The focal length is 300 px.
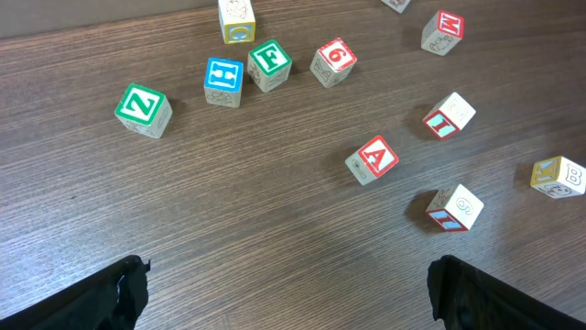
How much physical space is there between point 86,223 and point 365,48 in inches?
12.40

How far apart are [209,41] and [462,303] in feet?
0.98

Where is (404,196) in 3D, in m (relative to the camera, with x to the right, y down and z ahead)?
(0.107, 0.030, 0.286)

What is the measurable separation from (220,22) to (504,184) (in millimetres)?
336

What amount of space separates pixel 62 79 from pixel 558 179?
0.47m

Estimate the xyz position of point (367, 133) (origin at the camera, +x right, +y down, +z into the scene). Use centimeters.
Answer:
(7.4, -3.2, 29.8)

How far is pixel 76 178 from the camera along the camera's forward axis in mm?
242

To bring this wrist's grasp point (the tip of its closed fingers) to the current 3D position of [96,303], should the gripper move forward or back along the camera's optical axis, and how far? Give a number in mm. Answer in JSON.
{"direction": "back", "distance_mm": 23}

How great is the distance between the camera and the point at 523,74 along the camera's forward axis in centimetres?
35.7

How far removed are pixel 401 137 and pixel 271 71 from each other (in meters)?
0.15

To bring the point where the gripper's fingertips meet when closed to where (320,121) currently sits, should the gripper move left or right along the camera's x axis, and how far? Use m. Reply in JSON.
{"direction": "right", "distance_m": 0.028}

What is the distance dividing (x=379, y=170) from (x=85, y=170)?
0.810 feet

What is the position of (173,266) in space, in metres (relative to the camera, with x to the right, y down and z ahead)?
(-0.096, 0.081, 0.237)

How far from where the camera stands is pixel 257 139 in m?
0.28

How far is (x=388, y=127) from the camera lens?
0.30 metres

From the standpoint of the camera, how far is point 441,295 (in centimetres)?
9.7

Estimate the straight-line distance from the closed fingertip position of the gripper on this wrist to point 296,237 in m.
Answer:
0.17

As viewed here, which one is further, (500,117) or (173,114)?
(500,117)

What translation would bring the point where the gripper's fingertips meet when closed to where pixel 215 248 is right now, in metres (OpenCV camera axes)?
(-0.064, 0.035, 0.150)

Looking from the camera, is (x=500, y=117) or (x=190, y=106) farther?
(x=500, y=117)

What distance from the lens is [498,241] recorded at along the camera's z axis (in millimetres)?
290

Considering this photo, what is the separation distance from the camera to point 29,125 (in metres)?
0.25

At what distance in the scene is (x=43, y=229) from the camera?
0.23m

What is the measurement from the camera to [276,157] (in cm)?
27.5
